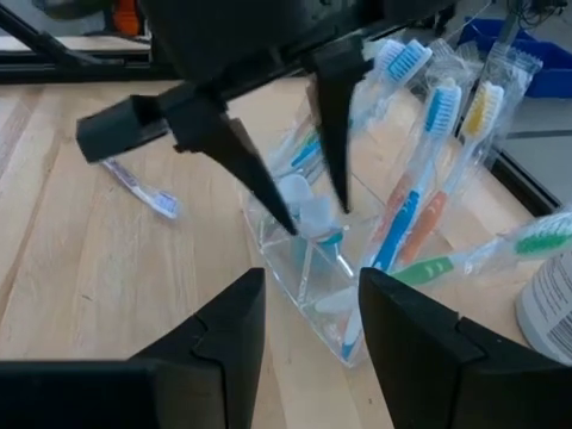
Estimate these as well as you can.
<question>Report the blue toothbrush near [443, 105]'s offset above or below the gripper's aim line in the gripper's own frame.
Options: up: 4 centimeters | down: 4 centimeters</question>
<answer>up: 4 centimeters</answer>
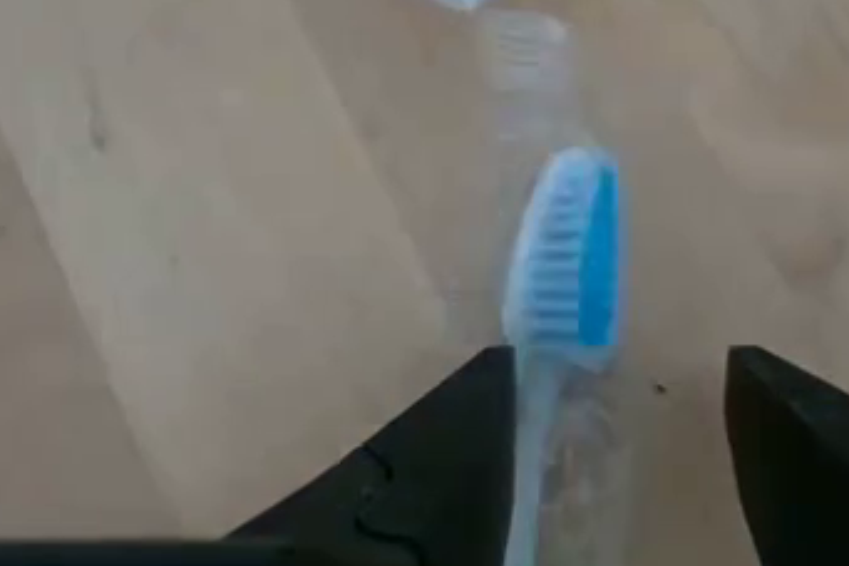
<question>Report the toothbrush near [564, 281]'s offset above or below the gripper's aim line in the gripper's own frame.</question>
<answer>up: 1 centimeter</answer>
